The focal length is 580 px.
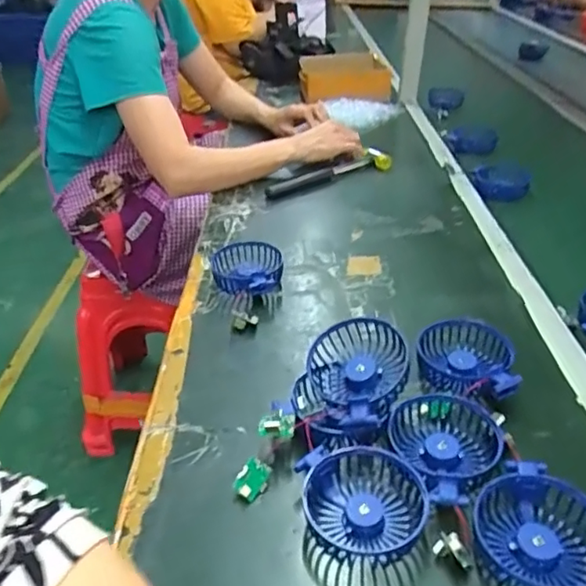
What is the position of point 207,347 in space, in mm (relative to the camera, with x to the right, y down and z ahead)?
(-91, 58, 621)

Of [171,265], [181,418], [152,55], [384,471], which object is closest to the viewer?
[384,471]

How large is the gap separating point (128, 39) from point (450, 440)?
0.761 m

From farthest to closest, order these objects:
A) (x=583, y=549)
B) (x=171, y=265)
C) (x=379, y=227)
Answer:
(x=171, y=265) > (x=379, y=227) > (x=583, y=549)

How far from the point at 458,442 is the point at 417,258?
0.309 metres

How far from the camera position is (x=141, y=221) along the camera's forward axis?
104.1cm

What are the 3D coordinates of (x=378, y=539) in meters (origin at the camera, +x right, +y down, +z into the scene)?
(0.061, 0.177, 0.417)

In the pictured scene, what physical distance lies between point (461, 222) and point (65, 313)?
1.468 meters

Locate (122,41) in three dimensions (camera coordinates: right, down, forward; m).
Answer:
(-0.263, -0.387, 0.893)

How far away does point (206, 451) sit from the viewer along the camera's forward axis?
503 mm

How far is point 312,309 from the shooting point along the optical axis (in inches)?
26.22

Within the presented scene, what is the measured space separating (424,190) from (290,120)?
32.1 centimetres

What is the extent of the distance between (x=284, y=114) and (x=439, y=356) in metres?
0.670

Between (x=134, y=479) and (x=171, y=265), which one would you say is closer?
(x=134, y=479)

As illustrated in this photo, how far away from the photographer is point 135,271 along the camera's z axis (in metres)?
1.082

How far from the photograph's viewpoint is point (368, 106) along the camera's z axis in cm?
120.4

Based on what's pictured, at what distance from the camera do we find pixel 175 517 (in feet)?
1.479

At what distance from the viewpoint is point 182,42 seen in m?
1.151

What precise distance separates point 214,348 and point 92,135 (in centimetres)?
55.1

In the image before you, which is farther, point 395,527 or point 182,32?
point 182,32

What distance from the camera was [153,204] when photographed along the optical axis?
3.475 feet

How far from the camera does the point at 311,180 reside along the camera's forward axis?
926mm
